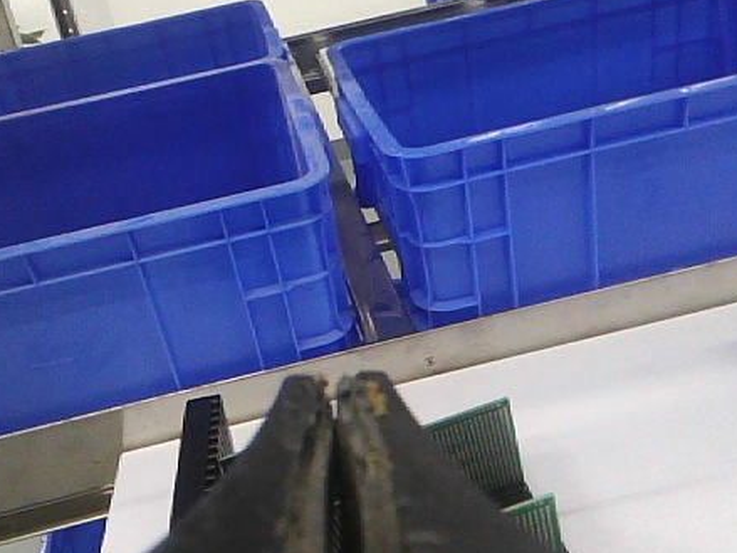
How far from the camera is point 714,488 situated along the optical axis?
47.7cm

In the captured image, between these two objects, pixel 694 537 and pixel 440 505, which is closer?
pixel 440 505

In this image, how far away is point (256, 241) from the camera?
1.876 feet

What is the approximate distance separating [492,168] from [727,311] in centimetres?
22.4

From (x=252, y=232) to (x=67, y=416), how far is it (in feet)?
0.67

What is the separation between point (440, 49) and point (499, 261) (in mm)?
317

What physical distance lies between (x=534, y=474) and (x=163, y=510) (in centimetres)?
24.1

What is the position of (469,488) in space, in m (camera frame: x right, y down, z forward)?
(0.010, 0.022, 0.088)

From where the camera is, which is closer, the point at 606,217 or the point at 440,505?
the point at 440,505

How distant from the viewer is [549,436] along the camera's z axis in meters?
0.55

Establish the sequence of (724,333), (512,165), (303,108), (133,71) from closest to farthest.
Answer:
(512,165), (724,333), (303,108), (133,71)

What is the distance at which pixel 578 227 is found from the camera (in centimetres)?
62.5

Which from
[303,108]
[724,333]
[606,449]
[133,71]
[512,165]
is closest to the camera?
[606,449]

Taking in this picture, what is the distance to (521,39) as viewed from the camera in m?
0.86

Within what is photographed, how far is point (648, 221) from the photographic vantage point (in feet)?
2.08

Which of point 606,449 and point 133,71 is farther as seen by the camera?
point 133,71

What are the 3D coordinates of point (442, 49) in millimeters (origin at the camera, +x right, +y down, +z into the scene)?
(77, -235, 849)

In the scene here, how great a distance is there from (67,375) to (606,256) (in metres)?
0.41

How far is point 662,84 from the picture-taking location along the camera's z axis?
2.984ft

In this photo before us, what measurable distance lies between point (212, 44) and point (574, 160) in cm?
67.4

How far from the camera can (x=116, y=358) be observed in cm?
60.1

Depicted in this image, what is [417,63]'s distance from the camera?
0.85 m

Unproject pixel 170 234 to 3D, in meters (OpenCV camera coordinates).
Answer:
(-0.135, -0.029, 0.555)
